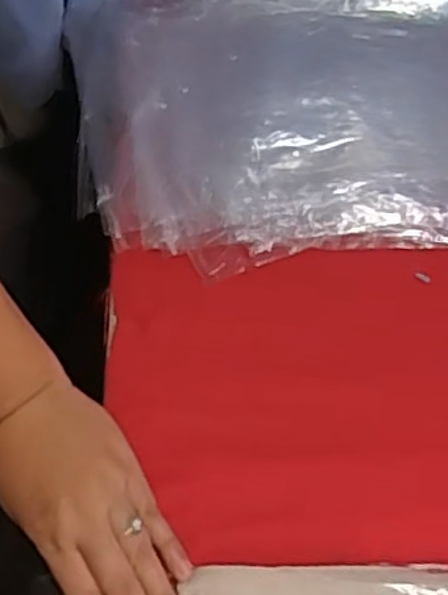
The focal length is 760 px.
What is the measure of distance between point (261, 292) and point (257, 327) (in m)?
0.025

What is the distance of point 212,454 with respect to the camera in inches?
19.34

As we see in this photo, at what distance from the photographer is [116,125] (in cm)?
59.0

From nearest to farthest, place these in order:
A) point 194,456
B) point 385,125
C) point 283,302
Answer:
point 194,456, point 283,302, point 385,125

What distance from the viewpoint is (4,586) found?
122.0 centimetres

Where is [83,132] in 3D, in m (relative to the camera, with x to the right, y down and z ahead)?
(-0.112, -0.133, 0.595)

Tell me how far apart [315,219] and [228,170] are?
0.075 meters

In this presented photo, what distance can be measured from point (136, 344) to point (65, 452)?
3.90 inches

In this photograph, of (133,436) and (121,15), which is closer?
(133,436)

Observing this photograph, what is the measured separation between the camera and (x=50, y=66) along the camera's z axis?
0.674m

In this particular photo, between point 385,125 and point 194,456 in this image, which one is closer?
point 194,456

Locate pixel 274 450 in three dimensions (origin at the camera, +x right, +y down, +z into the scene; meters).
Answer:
(0.032, 0.098, 0.498)

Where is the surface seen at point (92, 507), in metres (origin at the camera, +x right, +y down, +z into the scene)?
(-0.075, 0.119, 0.441)

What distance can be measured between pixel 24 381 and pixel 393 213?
11.48 inches

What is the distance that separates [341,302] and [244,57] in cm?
23.3

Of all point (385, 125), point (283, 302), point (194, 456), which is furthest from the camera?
point (385, 125)

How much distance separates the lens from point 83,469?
44.9cm

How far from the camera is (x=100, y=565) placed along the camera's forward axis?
0.430 meters

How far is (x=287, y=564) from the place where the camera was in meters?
0.462

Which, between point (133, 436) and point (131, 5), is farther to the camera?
point (131, 5)

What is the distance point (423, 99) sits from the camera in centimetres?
63.1

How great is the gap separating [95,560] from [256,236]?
24.3cm

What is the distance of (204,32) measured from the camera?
0.641 m
